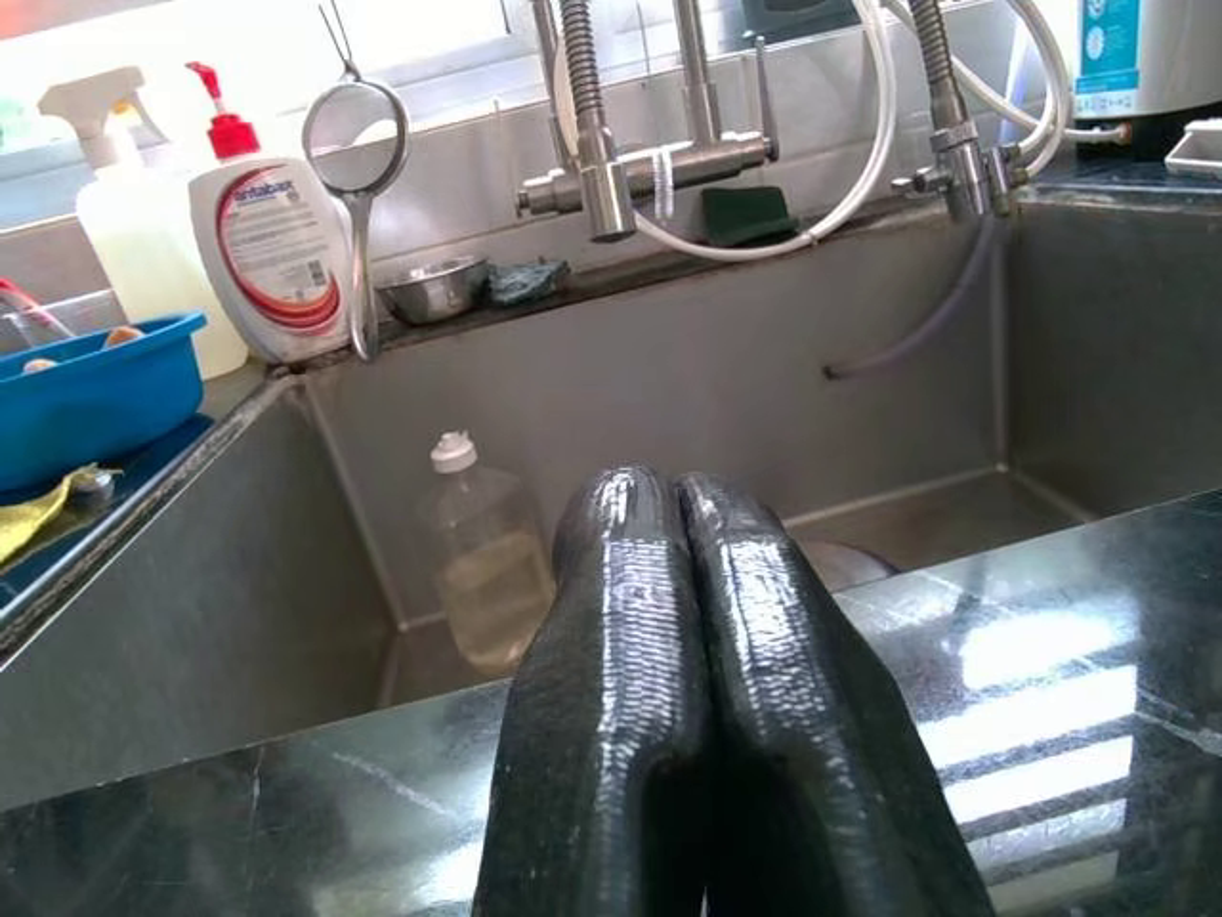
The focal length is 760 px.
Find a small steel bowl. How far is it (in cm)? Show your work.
Location: (440, 291)
Opposite edges: (388, 306), (487, 277)
Size in pixels = sqrt((487 - 388)^2 + (306 - 277)^2) = 103 px
Real size ≈ 7.4 cm
Distance from the camera = focal length * real size / size in pixels = 760 * 7.4 / 103 = 54.6 cm
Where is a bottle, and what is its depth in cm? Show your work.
Location: (493, 572)
Opposite edges: (436, 565), (539, 535)
Size in pixels = sqrt((539 - 436)^2 + (565 - 535)^2) = 107 px
Real size ≈ 7.5 cm
Distance from the camera = focal length * real size / size in pixels = 760 * 7.5 / 107 = 53.3 cm
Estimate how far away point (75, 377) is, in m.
0.368
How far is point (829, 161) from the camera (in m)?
0.581
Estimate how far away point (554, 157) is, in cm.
57.3
